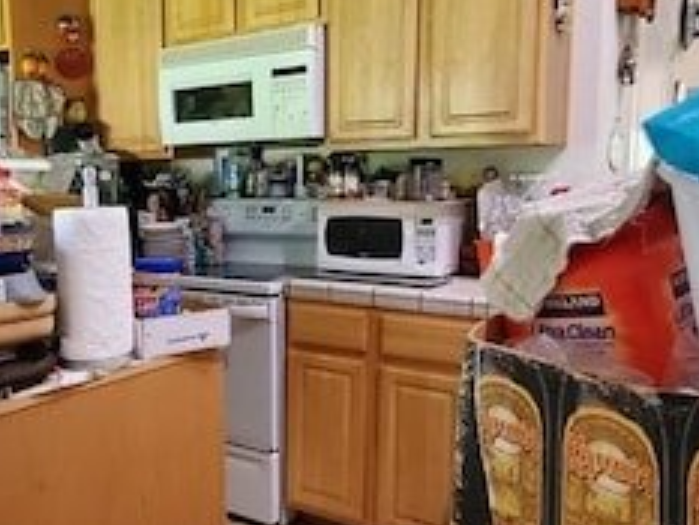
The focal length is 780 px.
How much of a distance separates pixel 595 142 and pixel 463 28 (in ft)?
2.18

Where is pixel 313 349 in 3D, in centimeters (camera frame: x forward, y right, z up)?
(273, -14, -30)

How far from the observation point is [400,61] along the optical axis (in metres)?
2.82

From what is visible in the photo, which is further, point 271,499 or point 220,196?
point 220,196

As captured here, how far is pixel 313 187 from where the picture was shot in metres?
3.24

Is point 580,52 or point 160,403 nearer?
point 160,403

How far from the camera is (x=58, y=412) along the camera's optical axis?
3.84 ft

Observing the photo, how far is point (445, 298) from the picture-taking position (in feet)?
8.18

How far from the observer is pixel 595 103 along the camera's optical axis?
2936 millimetres

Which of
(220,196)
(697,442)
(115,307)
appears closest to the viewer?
(697,442)

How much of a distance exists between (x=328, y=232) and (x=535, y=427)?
230 cm

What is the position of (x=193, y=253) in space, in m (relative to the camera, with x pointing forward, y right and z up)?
(3.17, -0.66, 0.04)

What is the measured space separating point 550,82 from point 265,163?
1232 millimetres

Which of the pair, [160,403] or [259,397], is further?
[259,397]

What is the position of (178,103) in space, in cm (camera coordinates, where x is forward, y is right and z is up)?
(317, -73, 67)

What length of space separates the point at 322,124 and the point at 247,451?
1241 millimetres

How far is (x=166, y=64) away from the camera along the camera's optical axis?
10.4 ft

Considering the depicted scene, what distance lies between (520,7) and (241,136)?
1.08m

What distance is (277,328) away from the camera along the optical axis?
274cm

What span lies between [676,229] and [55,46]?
3.29 metres

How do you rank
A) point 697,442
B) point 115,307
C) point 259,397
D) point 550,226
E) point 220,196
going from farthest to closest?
point 220,196 → point 259,397 → point 115,307 → point 550,226 → point 697,442

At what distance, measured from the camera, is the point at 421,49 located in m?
2.79

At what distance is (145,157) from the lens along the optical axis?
136 inches
